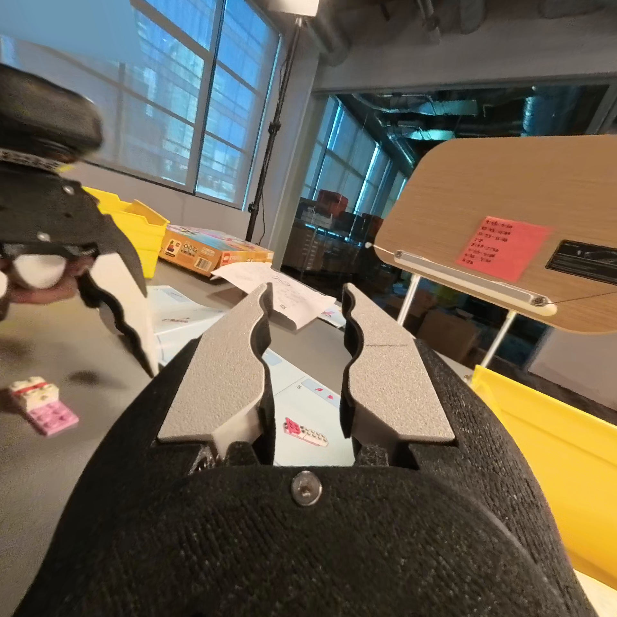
* **extra camera distance the toy box located at <207, 250> compared to the stand located at <443, 193>:** 4 inches
* **the red note located at <500, 247> camera range:** 14 inches
* **distance camera to the booklet located at <300, 400>:** 10 inches
* **distance point <96, 259> to the booklet located at <300, 400>:** 8 inches
